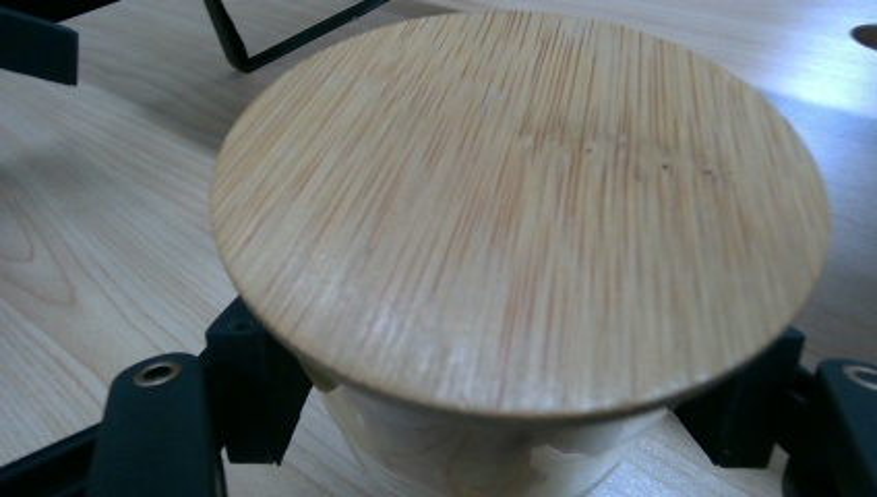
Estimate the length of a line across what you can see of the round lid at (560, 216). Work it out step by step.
True size ≈ 8.0 cm
Edges: (214, 216), (828, 216)
Apparent size = 828 − 214 = 614 px
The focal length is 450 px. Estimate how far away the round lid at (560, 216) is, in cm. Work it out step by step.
Depth = focal length × true size / apparent size = 450 × 8.0 / 614 = 5.9 cm
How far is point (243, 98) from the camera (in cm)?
27.6
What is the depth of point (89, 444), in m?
0.061
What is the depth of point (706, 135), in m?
0.068
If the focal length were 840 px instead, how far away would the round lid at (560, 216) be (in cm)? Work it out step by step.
Depth = focal length × true size / apparent size = 840 × 8.0 / 614 = 10.9 cm
